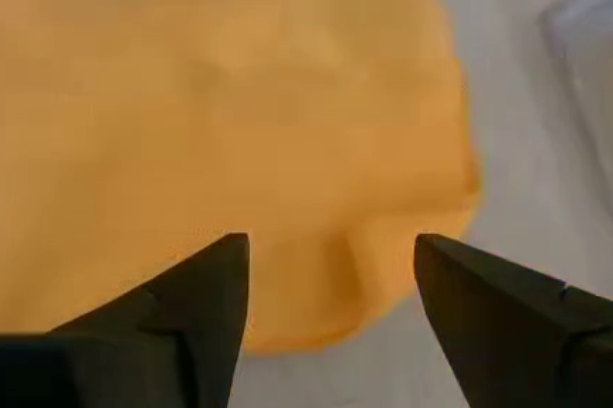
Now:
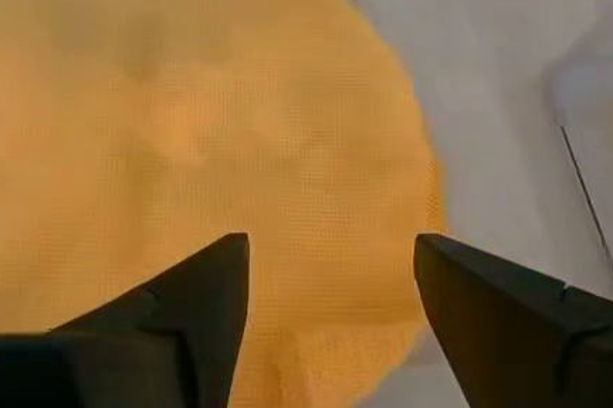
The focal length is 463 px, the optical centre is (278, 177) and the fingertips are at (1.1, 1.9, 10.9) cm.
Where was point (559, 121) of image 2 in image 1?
[559, 53]
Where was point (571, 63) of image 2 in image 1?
[572, 4]
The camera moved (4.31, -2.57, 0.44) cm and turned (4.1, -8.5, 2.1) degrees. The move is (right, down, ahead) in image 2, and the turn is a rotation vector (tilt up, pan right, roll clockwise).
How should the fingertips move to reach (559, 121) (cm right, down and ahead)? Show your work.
In image 1: (559, 53)
Lens distortion: small
Corrected for the turn = (559, 53) rotated by (-4.1, 8.5, -2.1) degrees = (652, 64)
Disparity in x = 652 - 559 = 93 px
Pixels from centre = 652 - 278 = 374 px
Depth = (focal length * move right - pixels from centre * move ahead) / disparity = (463 * 4.31 - 374 * 0.44) / 93 = (1995.53 - 164.56) / 93 = 1830.97 / 93 = 19.7 cm
Right of the camera ~ 12.1 cm
Down from the camera ~ -2.4 cm
Offset = (right, down, depth) - fingertips = (12.1, -2.4, 19.7) - (1.1, 1.9, 10.9) = (11.0, -4.3, 8.8) cm
Would closing now pinch that exact spot? no
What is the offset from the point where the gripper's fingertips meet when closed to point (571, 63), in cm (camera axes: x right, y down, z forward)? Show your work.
In image 1: (572, 4)
Lens distortion: small
Corrected for the turn = (572, 4) rotated by (-4.1, 8.5, -2.1) degrees = (662, 11)
Disparity in x = 662 - 571 = 91 px
Pixels from centre = 662 - 278 = 384 px
Depth = (focal length * move right - pixels from centre * move ahead) / disparity = (463 * 4.31 - 384 * 0.44) / 91 = (1995.53 - 168.96) / 91 = 1826.57 / 91 = 20.1 cm
Right of the camera ~ 12.9 cm
Down from the camera ~ -5.0 cm
Offset = (right, down, depth) - fingertips = (12.9, -5.0, 20.1) - (1.1, 1.9, 10.9) = (11.8, -6.9, 9.2) cm
Would closing now pinch that exact spot? no
